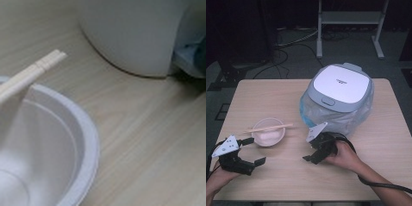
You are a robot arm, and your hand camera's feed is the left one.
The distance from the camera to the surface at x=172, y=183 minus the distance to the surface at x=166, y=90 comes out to -88 millimetres.
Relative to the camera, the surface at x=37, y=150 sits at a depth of 222 millimetres.
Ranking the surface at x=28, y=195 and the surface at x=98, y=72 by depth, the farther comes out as the surface at x=98, y=72.
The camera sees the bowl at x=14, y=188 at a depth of 215 millimetres.
